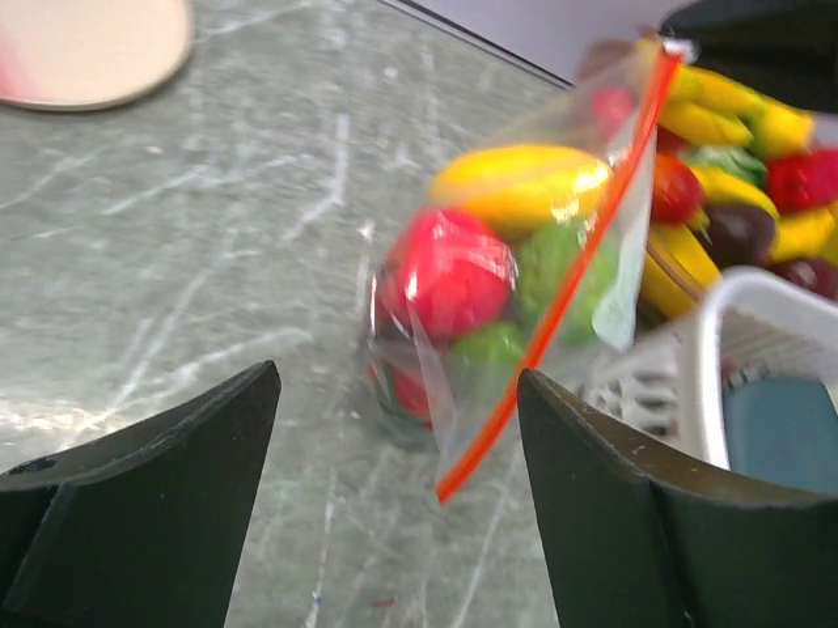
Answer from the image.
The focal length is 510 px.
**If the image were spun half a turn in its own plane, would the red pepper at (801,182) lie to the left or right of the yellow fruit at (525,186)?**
Left.

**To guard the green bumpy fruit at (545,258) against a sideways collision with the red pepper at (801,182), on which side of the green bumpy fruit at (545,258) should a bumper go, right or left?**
Right.

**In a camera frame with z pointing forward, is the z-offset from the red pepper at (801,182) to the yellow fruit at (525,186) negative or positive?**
Negative.

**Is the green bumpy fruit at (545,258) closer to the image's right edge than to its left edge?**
Yes.

